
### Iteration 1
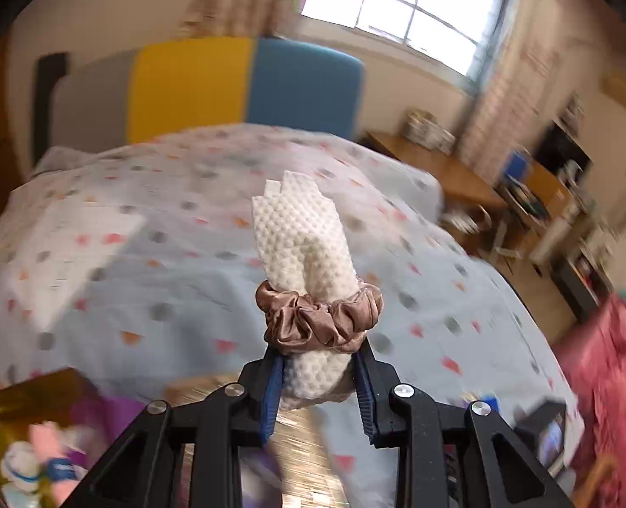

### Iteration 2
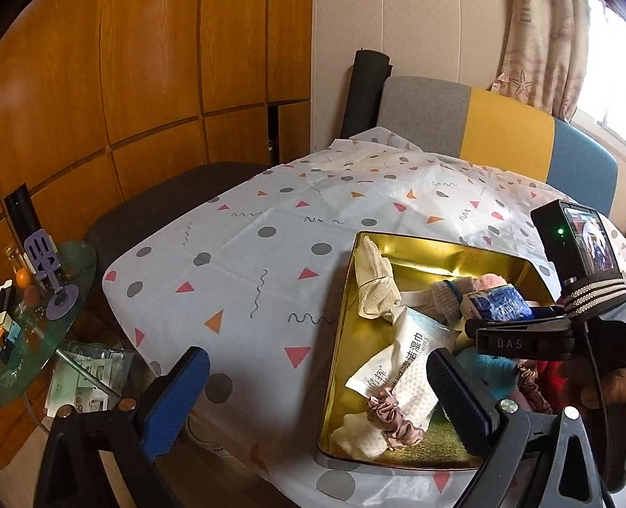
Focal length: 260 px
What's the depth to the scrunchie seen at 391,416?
151 millimeters
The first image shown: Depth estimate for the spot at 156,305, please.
313 millimeters
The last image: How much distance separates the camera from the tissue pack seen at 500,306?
198 millimeters
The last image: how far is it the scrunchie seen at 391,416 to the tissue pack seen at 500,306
146 millimeters
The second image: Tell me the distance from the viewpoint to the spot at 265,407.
204 millimeters
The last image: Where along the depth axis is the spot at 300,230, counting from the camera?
445 millimeters
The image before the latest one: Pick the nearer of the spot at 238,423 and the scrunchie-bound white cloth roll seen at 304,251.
the spot at 238,423
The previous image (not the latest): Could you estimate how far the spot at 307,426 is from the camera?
166 millimeters
